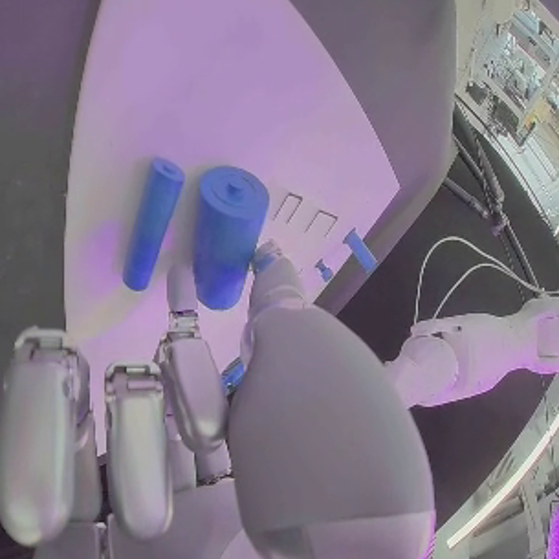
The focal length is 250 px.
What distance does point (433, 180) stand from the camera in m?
0.520

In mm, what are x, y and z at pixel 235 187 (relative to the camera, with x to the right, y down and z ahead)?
(-19, -34, 111)

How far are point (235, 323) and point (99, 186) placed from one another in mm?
192

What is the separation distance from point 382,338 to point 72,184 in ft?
2.950

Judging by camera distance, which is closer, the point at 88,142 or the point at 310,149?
the point at 88,142

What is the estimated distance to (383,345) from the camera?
32.69 inches

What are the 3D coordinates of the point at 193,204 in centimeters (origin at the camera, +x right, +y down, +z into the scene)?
(-4.3, -3.2, 12.3)

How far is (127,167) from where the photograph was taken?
0.279 ft

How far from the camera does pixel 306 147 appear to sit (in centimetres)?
15.8

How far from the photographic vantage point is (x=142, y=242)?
0.095 metres

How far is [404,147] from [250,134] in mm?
236

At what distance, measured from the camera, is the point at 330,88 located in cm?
13.8

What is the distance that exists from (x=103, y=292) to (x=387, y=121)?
0.822ft

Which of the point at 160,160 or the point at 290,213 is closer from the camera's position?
the point at 160,160

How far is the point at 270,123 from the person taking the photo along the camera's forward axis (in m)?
0.126

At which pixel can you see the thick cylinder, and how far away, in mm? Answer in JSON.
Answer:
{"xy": [228, 233], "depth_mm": 110}

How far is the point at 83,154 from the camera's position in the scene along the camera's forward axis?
69 millimetres

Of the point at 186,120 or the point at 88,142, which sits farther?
the point at 186,120

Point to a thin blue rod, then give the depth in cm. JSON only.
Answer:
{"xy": [151, 224], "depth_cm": 9.2}
